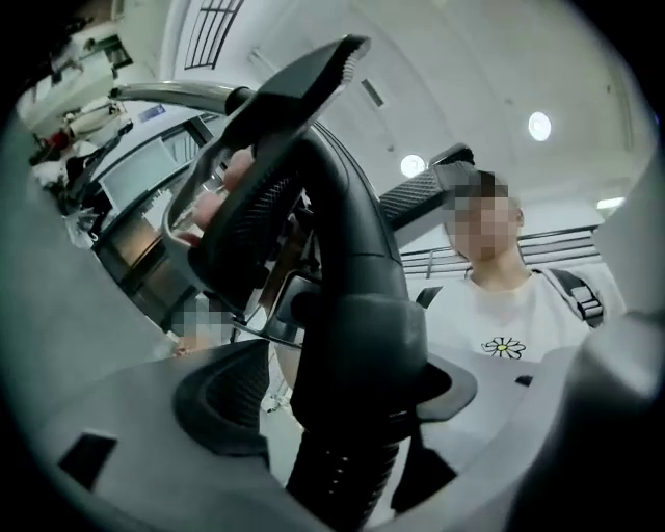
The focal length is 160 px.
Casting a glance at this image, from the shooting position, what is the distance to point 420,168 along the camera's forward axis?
306.9 centimetres

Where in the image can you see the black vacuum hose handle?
(348, 312)
